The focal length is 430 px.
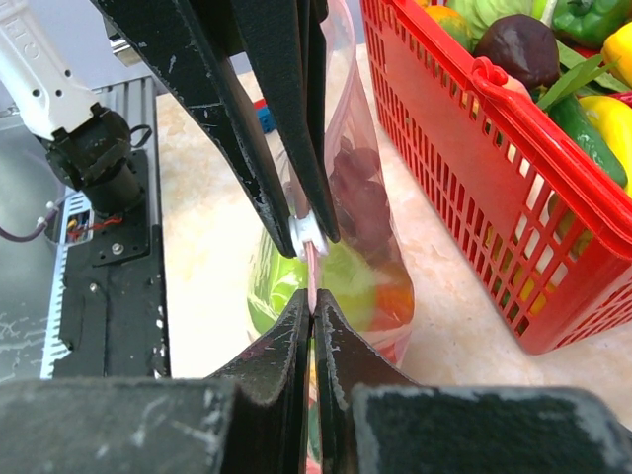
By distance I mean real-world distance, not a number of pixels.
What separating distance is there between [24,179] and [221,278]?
37.9cm

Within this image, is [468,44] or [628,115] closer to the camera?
[628,115]

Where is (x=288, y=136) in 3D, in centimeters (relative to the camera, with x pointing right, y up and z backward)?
(-0.7, 2.7, -11.6)

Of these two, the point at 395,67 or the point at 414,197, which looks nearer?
the point at 395,67

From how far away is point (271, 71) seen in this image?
0.106 meters

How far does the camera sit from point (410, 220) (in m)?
0.509

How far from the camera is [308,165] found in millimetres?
121

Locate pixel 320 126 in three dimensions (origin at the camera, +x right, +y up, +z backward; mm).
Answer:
(1, 33, -130)

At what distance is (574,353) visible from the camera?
0.391 metres

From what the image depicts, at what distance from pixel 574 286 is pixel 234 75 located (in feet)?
0.841

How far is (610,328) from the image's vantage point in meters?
0.381

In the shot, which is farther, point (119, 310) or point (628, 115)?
point (119, 310)

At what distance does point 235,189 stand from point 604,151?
16.47 inches

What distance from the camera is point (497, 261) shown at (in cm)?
37.2

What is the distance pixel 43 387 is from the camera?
3.4cm

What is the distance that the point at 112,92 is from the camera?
29.72 inches

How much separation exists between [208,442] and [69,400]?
1.2 centimetres
